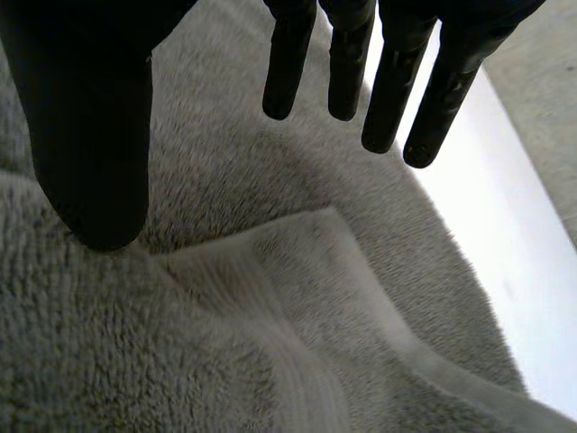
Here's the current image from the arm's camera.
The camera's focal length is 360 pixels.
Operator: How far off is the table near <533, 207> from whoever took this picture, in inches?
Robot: Approximately 18.5 inches.
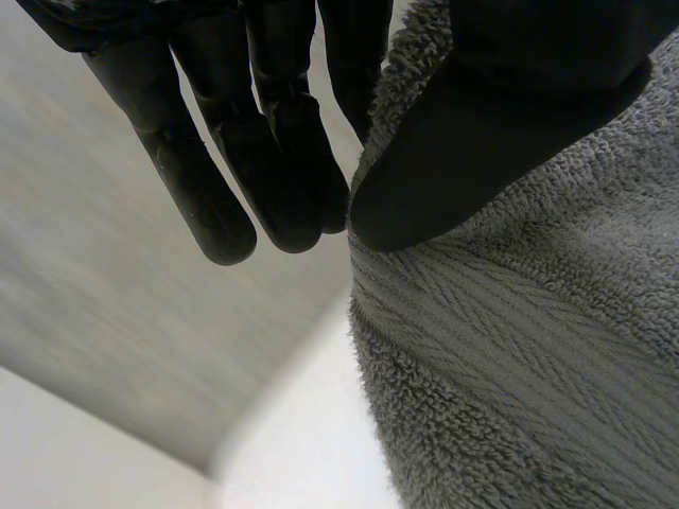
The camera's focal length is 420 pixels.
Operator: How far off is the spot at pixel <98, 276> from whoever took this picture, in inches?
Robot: Approximately 20.2 inches.
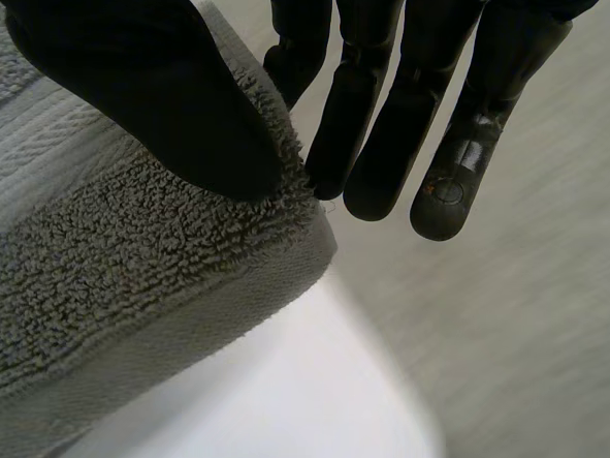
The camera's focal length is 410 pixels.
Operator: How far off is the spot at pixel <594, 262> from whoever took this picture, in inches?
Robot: Approximately 19.3 inches.
